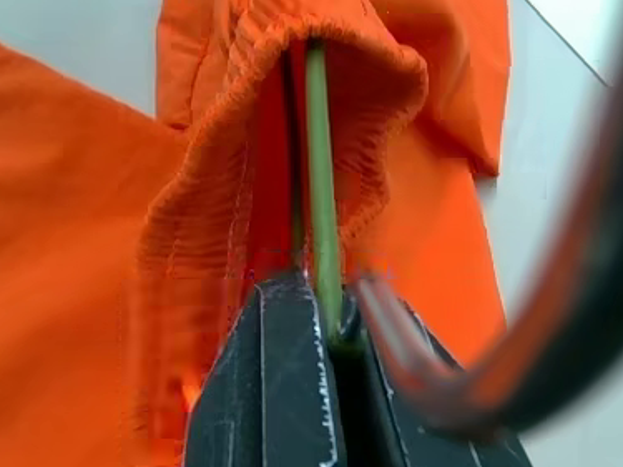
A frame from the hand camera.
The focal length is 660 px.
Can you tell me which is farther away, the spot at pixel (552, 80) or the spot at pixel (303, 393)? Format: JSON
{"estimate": "spot at pixel (552, 80)"}
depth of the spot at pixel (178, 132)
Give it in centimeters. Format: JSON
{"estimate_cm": 25.9}
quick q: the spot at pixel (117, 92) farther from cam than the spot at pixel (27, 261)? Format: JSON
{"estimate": true}
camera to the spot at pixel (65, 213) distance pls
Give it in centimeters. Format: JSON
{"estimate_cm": 23.2}
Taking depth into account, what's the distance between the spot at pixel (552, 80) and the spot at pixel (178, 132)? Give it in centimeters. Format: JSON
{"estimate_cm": 17.9}
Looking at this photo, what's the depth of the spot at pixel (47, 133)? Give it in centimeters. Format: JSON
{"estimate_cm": 24.3}
